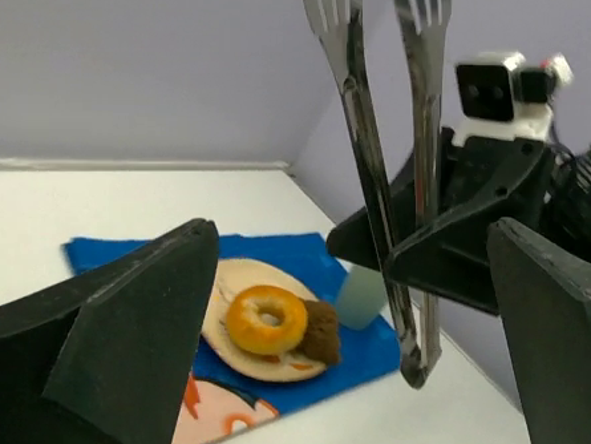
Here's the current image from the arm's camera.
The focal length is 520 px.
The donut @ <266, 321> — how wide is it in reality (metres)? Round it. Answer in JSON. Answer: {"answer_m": 0.09}
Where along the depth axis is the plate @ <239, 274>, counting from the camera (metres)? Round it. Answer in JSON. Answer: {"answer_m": 0.68}
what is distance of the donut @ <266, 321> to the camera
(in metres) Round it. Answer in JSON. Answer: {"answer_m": 0.61}
